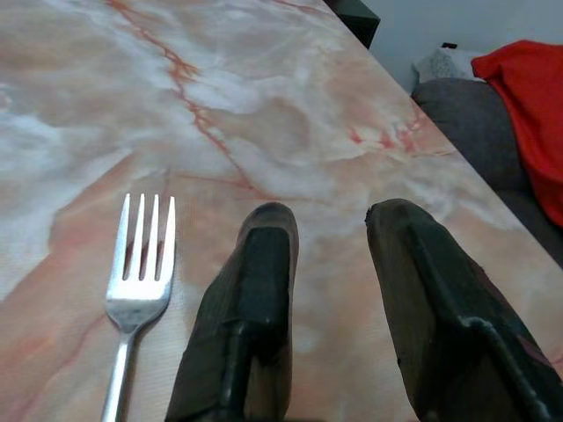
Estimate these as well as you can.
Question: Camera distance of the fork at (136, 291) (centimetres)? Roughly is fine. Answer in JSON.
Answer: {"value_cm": 14}

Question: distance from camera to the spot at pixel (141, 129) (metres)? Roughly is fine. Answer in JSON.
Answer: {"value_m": 0.21}

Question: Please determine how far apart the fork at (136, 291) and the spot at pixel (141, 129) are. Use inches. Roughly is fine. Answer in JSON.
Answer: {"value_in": 4}

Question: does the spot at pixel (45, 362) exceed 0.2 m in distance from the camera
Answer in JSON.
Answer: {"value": false}

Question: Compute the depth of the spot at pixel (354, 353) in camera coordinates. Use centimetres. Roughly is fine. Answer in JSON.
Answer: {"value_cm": 14}

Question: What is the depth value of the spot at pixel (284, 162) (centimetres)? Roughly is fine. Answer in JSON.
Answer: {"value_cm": 21}

